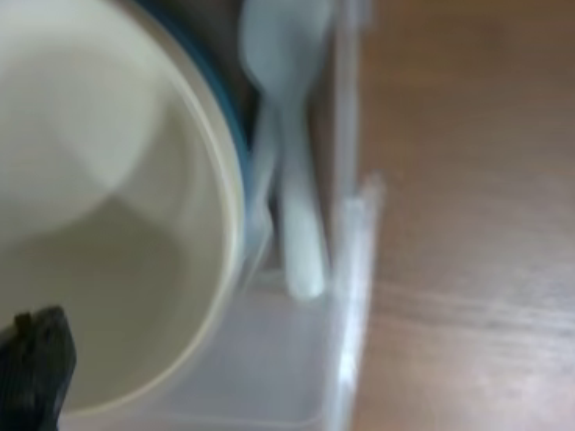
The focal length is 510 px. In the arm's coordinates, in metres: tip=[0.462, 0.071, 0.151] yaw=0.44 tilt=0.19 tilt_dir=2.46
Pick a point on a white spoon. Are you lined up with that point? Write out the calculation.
White spoon: pixel (288, 10)
Where the gripper would land: (345, 136)
Error right in the picture ≈ -0.025 m
Error up in the picture ≈ 0.059 m
Picture right, in the arm's axes = (cos(yaw), sin(yaw)) = (cos(0.44), sin(0.44)) = (0.905, 0.426)
Picture up, in the arm's axes = (-sin(yaw), cos(yaw)) = (-0.426, 0.905)
Move = error right · picture right + error up · picture up = -0.025 · (0.905, 0.426) + 0.059 · (-0.426, 0.905) = (-0.048, 0.043) m
Target = tip + move = (0.462, 0.071) + (-0.048, 0.043) = (0.414, 0.114) m
Distance to move = √((-0.048)² + 0.043²) = 0.064 m
Lined up (within 0.02 m)? 0.064 ≥ 0.02, so no
